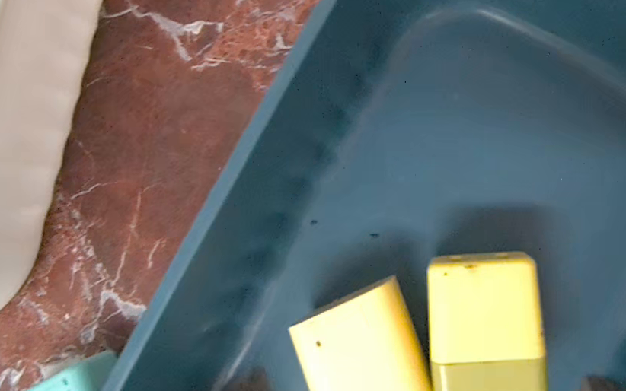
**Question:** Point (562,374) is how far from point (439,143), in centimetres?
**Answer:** Roughly 10 cm.

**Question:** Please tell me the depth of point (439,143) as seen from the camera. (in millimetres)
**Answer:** Roughly 215 mm.

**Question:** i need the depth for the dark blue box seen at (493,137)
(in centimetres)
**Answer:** Roughly 21 cm.

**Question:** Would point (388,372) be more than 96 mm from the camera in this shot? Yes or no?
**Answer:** Yes.

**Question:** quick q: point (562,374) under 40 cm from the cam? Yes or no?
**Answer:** Yes.

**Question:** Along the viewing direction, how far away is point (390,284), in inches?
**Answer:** Roughly 8 in.

